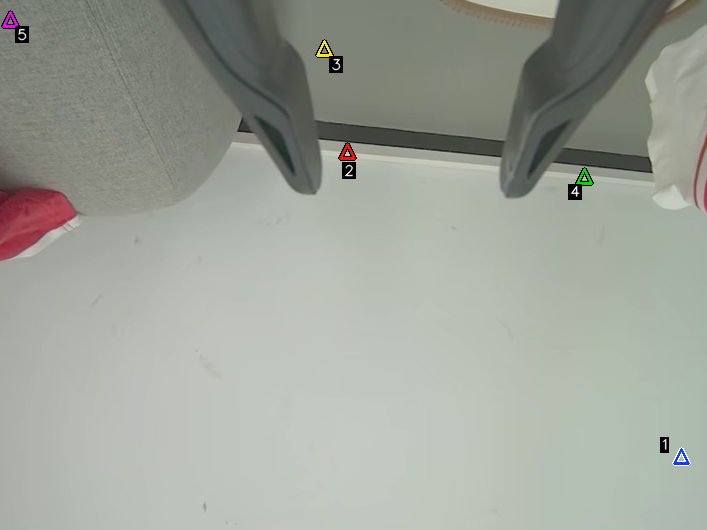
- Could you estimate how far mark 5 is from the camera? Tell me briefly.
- Seen from the camera, mark 5 lies at a depth of 25.0 cm.
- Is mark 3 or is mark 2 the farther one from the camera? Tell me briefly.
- Measured from the camera, the farther of mark 3 and mark 2 is mark 2.
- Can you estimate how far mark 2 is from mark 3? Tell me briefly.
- From mark 3 to mark 2 it is 17.9 cm.
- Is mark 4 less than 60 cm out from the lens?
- No
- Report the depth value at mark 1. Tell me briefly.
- The estimated depth of mark 1 from the camera is 64.0 cm.
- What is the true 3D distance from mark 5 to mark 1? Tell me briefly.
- Measured in 3D, the distance from mark 5 to mark 1 is 87.6 cm.
